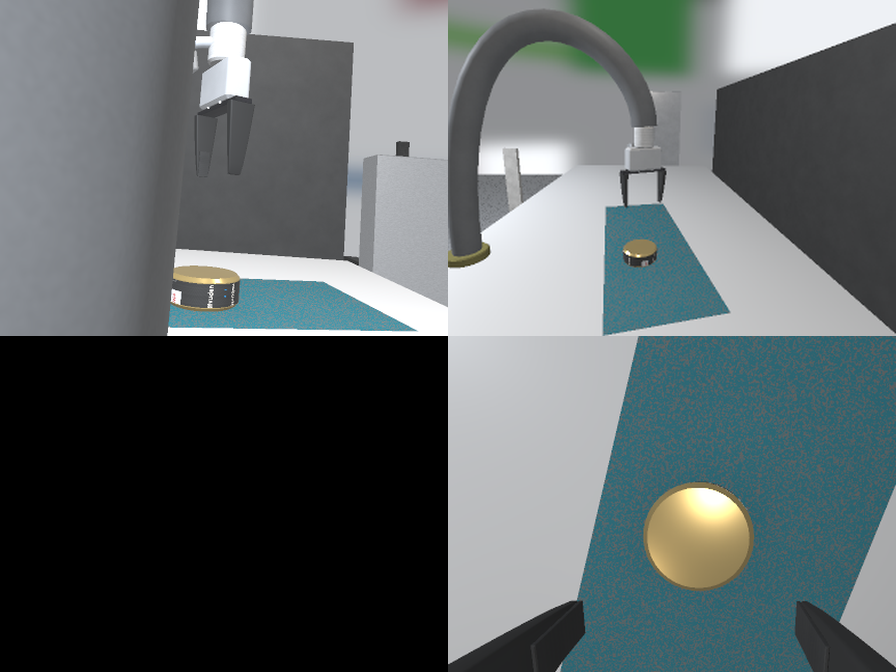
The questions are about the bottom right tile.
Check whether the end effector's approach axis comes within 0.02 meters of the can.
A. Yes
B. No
A
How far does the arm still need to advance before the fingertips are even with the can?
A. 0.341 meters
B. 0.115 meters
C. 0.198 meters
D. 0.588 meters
B
